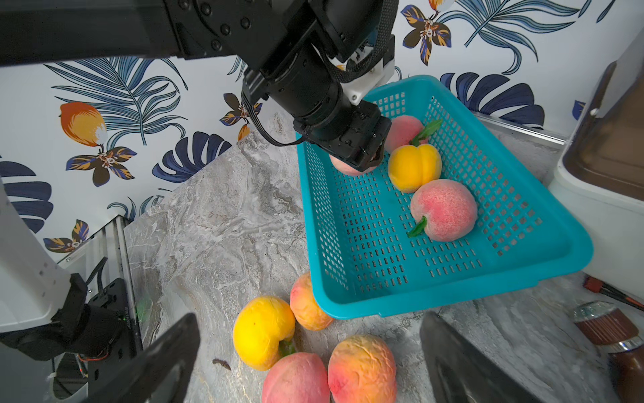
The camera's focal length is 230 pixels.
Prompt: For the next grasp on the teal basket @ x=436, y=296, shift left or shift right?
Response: Right for the teal basket @ x=436, y=296.

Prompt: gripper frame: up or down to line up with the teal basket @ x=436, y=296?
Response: Go down.

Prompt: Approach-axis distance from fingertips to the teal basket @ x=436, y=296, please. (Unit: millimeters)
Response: Close to 87 millimeters.

